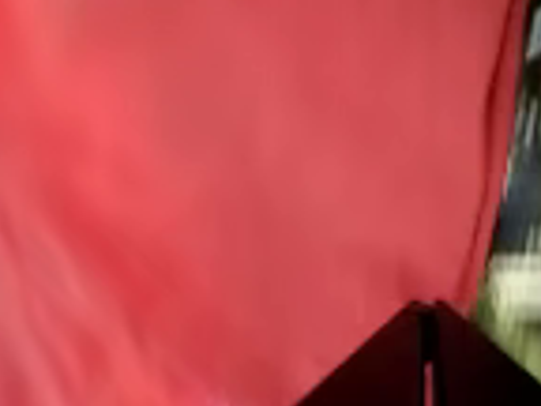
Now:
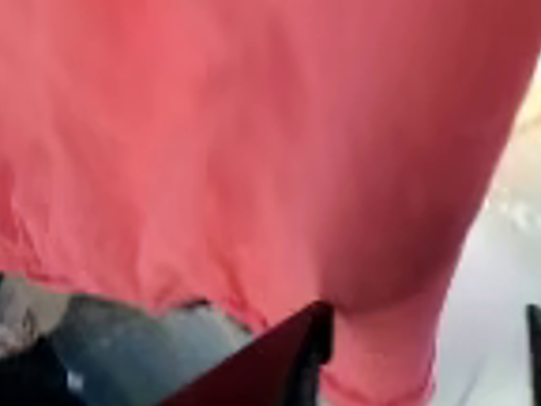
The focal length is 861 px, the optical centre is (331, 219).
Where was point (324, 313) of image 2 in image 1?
on the gripper
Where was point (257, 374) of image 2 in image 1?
on the gripper
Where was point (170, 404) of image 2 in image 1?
on the gripper
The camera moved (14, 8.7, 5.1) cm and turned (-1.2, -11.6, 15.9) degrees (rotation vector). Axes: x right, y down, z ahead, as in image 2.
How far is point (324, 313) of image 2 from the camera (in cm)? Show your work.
Same point in image 1: it moves with the camera, so can't triangulate
Depth by eye ~ 15.8 cm
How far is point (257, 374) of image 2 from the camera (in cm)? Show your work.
Same point in image 1: it moves with the camera, so can't triangulate
Depth by eye ~ 13.1 cm
